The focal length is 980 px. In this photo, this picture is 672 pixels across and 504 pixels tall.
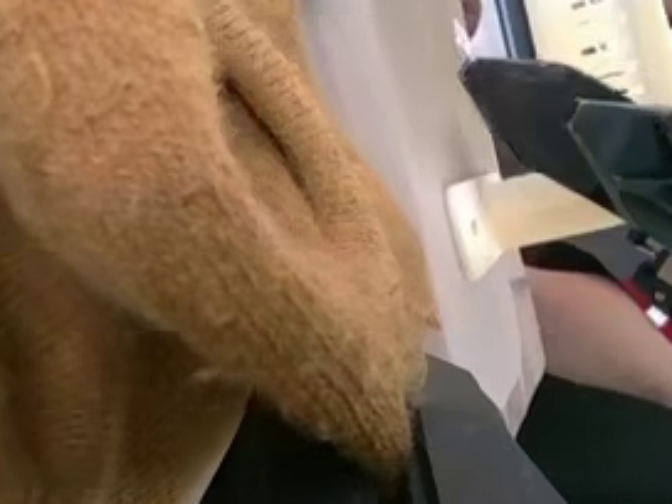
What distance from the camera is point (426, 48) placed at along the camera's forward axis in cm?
46.5

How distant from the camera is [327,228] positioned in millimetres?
85

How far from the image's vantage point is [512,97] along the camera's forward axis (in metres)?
0.237

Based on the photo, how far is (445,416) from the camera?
76 mm

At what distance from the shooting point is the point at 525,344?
55.8cm

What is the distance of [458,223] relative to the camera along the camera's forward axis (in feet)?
1.406

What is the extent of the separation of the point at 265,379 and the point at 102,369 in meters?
0.033

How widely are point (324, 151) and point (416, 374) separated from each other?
0.071ft

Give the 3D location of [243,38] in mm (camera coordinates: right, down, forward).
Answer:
(-8, -18, 84)

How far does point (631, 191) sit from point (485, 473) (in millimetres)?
163

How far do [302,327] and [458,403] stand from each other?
0.059 feet

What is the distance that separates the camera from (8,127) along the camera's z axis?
64 mm

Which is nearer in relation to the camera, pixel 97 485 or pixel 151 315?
pixel 151 315

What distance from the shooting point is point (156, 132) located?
6.2cm

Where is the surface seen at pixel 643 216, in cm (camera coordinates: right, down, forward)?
(6.9, -0.8, 22.6)

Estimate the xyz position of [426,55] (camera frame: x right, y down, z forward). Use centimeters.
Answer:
(4.1, -9.1, 46.2)

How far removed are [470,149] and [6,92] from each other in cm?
45.3

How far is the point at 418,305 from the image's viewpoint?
90mm
